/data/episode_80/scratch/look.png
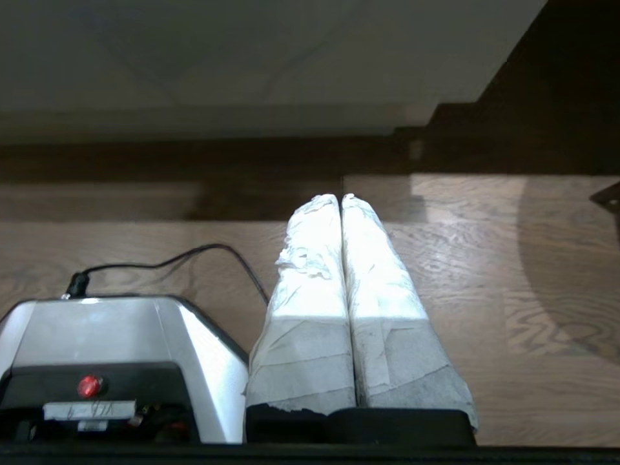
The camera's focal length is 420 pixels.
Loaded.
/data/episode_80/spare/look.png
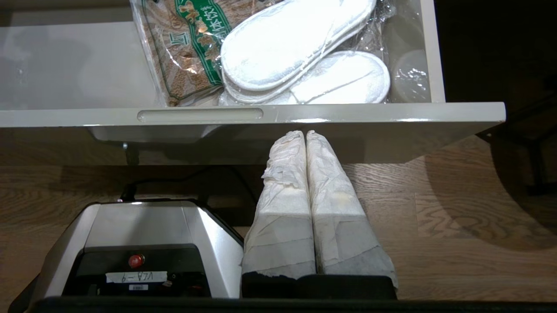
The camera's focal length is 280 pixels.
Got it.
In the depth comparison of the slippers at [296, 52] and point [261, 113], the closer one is point [261, 113].
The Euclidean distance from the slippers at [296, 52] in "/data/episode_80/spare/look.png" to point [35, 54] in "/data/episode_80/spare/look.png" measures 20 in.
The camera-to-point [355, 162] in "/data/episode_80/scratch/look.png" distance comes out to 35 in.
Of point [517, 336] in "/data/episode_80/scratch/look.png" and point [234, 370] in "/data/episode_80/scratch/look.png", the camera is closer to point [234, 370] in "/data/episode_80/scratch/look.png".
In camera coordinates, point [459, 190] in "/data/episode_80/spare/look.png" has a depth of 32 in.
